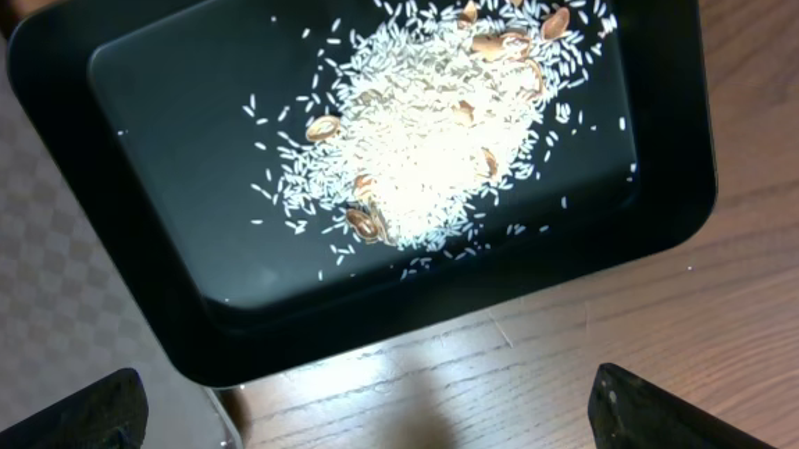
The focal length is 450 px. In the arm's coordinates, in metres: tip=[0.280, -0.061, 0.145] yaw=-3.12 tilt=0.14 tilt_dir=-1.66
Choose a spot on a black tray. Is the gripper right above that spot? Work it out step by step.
Black tray: pixel (138, 67)
Where the gripper would land: (355, 222)
Gap right in the picture ≈ -0.106 m
Gap up in the picture ≈ 0.079 m
Picture right, in the arm's axes = (cos(yaw), sin(yaw)) = (cos(-3.12), sin(-3.12)) = (-1.000, -0.022)
Picture up, in the arm's axes = (-sin(yaw), cos(yaw)) = (0.022, -1.000)
Move = gap right × picture right + gap up × picture up = -0.106 × (-1.000, -0.022) + 0.079 × (0.022, -1.000) = (0.108, -0.077) m
Target = tip + move = (0.280, -0.061) + (0.108, -0.077) = (0.388, -0.138) m
Distance to move = √(0.108² + (-0.077)²) = 0.133 m
Lined up (within 0.02 m)? 0.133 ≥ 0.02, so no
